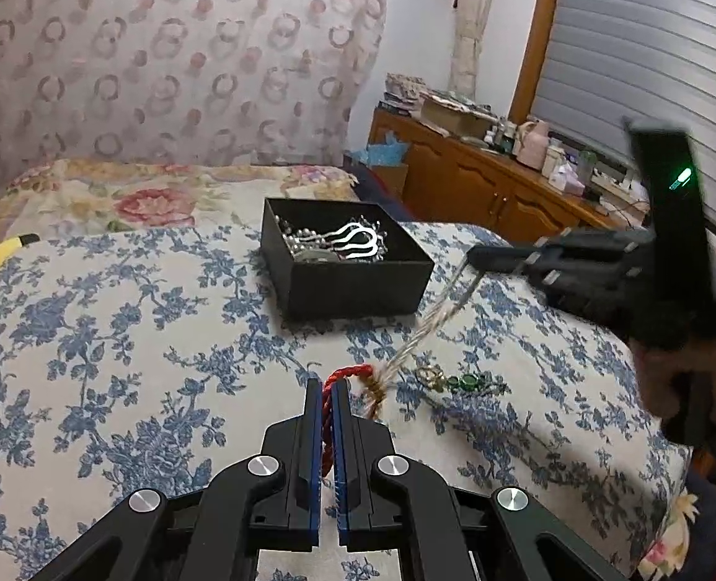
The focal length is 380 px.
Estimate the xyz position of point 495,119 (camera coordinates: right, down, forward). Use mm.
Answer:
(745, -909, 1802)

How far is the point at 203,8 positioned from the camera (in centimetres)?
145.7

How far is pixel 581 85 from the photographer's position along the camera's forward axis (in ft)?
4.978

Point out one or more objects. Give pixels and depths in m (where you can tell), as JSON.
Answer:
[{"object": "necklace", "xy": [436, 318]}, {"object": "red cord bracelet", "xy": [349, 371]}, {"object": "blue floral bedspread", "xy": [110, 345], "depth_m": 0.235}, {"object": "wooden dresser", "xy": [482, 178], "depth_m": 1.640}, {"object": "black jewelry box", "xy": [349, 265], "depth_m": 0.296}]

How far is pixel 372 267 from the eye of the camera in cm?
30.6

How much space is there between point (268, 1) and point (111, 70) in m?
0.911

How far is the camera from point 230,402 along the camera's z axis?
229 millimetres

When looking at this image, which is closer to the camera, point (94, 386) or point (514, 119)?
point (94, 386)

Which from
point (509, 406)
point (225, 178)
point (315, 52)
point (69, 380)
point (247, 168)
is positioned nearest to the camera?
point (69, 380)

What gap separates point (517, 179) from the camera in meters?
1.484

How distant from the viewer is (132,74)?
1.478 m

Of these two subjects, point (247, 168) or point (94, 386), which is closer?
point (94, 386)

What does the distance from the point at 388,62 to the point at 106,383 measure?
8.110 feet

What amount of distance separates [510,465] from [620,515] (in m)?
0.115

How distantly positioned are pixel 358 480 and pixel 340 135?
7.834ft

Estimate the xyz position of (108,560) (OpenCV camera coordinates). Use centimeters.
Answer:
(-4.5, 5.1, 4.6)

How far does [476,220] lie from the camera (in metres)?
1.701

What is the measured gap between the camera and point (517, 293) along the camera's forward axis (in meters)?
0.452
